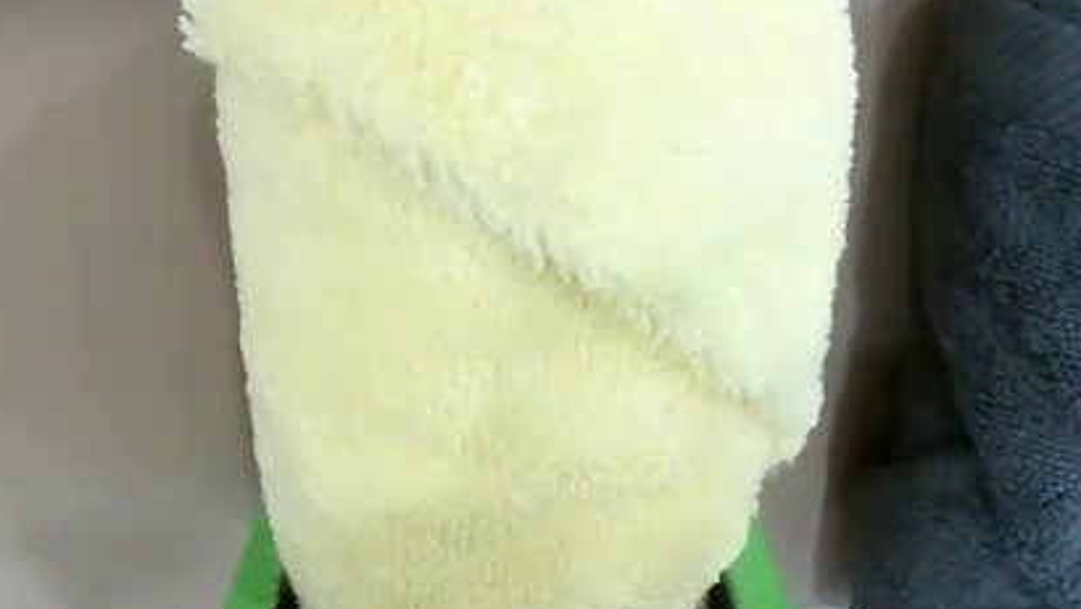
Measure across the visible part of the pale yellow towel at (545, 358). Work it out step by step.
Physical span ≈ 6.8 cm
Edges: (250, 393), (828, 325)
Span in pixels = √((828 − 250)² + (393 − 325)²) = 582 px
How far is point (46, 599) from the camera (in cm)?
14.9
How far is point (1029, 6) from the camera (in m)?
0.17
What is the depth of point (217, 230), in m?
0.14
